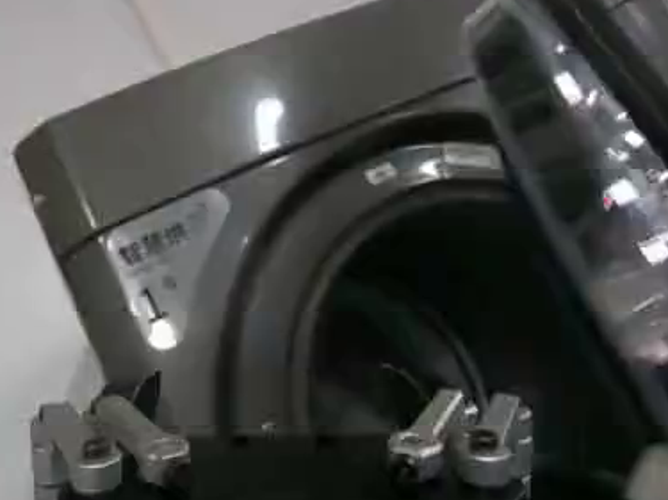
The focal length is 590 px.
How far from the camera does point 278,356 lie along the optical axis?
21.02 inches

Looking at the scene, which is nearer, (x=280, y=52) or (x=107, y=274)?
(x=107, y=274)

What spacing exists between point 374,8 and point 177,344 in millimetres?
444

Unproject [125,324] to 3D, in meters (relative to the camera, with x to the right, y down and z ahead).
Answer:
(-0.185, 0.067, 0.503)

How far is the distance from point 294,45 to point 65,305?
32.71 inches

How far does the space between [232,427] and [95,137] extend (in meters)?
0.31

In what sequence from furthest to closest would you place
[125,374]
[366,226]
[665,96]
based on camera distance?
[665,96] → [366,226] → [125,374]

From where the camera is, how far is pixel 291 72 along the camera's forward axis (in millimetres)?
631

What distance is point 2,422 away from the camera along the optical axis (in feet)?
3.50

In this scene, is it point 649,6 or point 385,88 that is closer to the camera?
point 385,88

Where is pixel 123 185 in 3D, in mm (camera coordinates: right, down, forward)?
(-201, -61, 541)

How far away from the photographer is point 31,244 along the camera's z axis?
1212 mm

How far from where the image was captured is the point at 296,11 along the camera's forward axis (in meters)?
1.65

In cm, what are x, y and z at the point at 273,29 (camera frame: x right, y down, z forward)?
(-17.0, -60.7, 160.6)

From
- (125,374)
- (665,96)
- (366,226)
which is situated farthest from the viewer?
(665,96)

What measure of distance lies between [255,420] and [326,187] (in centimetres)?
23.5

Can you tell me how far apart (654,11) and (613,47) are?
5.7 centimetres

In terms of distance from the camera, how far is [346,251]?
58.9cm

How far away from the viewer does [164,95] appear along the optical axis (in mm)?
585

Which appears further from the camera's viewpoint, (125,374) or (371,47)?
(371,47)

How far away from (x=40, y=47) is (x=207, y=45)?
1.414ft

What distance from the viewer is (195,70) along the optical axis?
0.60 meters

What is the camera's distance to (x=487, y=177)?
64.6cm
